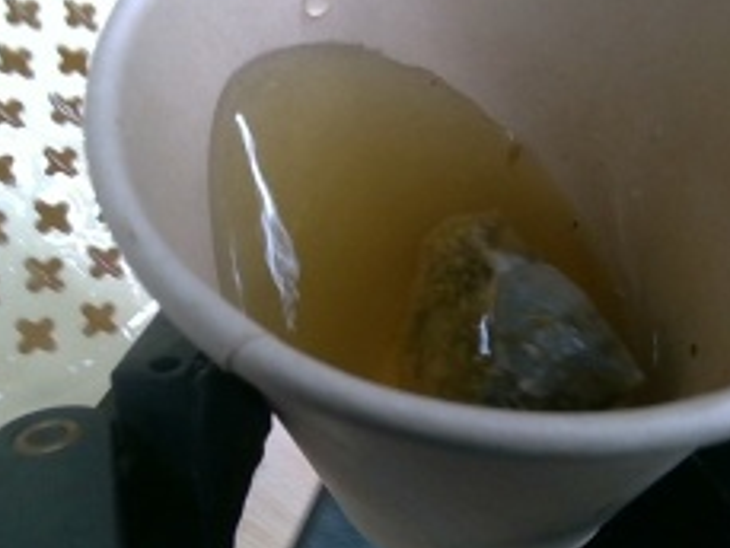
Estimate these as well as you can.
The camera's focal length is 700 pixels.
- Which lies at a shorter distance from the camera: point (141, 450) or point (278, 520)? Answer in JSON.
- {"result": "point (141, 450)"}
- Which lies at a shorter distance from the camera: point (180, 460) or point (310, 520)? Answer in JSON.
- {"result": "point (180, 460)"}
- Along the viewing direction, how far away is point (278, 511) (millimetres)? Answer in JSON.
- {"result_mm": 257}
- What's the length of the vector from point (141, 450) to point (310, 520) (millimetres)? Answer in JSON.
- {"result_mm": 205}
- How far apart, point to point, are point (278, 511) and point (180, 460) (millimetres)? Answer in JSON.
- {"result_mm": 197}
